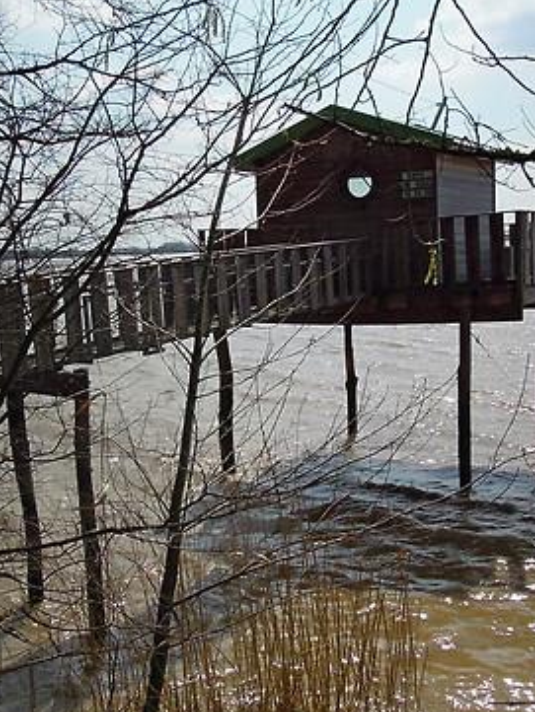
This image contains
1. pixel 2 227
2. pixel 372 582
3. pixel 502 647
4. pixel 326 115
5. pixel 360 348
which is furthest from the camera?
pixel 360 348

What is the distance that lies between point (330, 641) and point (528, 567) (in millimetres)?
6304

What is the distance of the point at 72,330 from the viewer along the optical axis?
4.32 metres

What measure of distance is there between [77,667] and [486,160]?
4.53m

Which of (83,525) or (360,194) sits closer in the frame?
(83,525)

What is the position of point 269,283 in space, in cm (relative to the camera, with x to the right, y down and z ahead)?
(2, -95, 1182)

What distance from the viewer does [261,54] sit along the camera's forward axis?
3.47 metres

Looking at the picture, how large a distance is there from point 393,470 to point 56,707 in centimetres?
1173

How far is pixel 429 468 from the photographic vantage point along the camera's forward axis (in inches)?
651

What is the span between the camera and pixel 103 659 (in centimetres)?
437

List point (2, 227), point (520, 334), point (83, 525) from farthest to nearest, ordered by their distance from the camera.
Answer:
point (520, 334) → point (83, 525) → point (2, 227)

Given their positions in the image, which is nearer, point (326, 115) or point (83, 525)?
point (326, 115)

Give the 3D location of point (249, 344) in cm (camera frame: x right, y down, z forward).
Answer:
(-73, -48, 3721)

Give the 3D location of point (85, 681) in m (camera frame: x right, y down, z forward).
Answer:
(-0.97, 1.74, 4.82)

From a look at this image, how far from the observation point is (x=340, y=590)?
5310mm

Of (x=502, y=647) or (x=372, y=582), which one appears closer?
(x=372, y=582)

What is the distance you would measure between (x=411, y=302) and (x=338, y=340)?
2549 centimetres

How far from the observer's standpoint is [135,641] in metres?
3.96

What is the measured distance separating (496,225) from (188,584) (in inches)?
353

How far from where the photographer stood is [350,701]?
15.2ft

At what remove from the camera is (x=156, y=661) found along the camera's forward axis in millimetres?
3871

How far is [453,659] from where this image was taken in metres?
7.78

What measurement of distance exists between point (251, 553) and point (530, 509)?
9779mm
